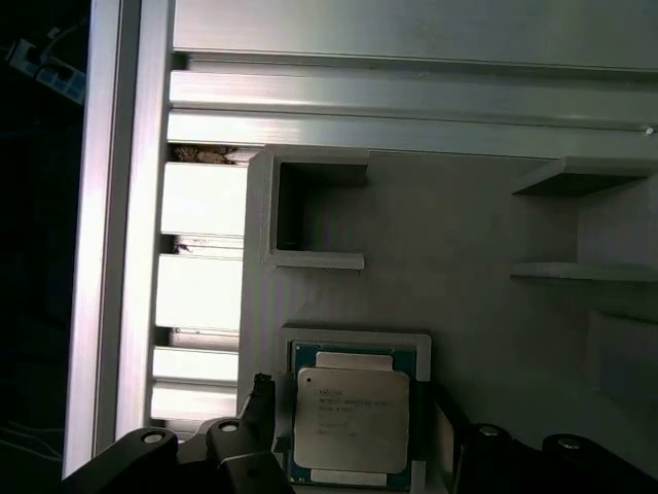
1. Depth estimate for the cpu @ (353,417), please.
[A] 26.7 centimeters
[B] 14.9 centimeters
B
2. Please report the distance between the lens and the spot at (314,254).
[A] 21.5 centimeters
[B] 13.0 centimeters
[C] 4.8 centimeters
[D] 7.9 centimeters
B
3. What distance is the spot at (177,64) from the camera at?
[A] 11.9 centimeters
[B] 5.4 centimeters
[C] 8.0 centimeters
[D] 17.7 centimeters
D
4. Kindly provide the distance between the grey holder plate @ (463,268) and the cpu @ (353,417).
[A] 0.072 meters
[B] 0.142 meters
A
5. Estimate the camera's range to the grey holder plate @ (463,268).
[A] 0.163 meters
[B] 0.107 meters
A
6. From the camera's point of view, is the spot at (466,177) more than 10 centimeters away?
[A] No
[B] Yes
B
